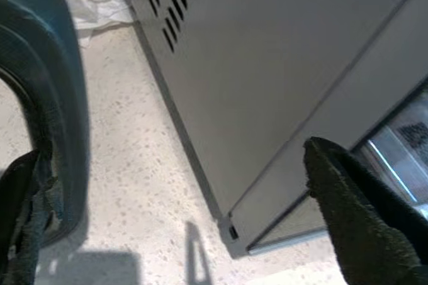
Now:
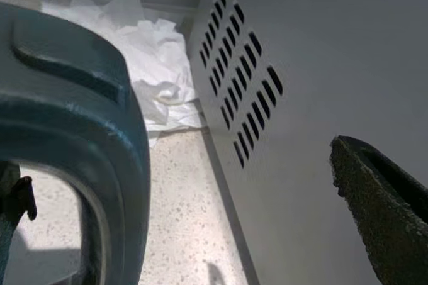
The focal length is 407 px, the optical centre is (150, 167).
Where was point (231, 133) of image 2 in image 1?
[159, 20]
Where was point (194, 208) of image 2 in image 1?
[133, 100]
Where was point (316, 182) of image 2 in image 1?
[234, 49]
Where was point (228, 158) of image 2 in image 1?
[160, 47]
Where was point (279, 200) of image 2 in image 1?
[205, 75]
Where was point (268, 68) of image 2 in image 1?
out of view
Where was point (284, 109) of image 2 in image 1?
out of view
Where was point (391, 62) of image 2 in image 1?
out of view
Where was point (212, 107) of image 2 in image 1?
out of view
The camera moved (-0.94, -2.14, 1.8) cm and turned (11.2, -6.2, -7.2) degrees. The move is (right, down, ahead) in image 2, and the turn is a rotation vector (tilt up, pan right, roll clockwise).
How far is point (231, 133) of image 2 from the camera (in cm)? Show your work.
Same point in image 1: (159, 20)
Lens distortion: small
Corrected for the turn = (159, 20) rotated by (-11.2, 6.2, 7.2) degrees = (215, 109)
Parallax in y = 109 - 133 = -24 px
Pixels from centre = 109 - 167 = -58 px
Depth = (focal length * move down - pixels from centre * move ahead) / parallax = (407 * (-2.14) - (-58) * 1.8) / (-24) = (-870.98 - (-104.4)) / (-24) = -766.58 / (-24) = 31.9 cm
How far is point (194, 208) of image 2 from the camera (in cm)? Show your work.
Same point in image 1: (133, 100)
Lens distortion: small
Corrected for the turn = (133, 100) rotated by (-11.2, 6.2, 7.2) degrees = (181, 181)
Parallax in y = 181 - 208 = -27 px
Pixels from centre = 181 - 167 = 14 px
Depth = (focal length * move down - pixels from centre * move ahead) / parallax = (407 * (-2.14) - 14 * 1.8) / (-27) = (-870.98 - 25.2) / (-27) = -896.18 / (-27) = 33.2 cm
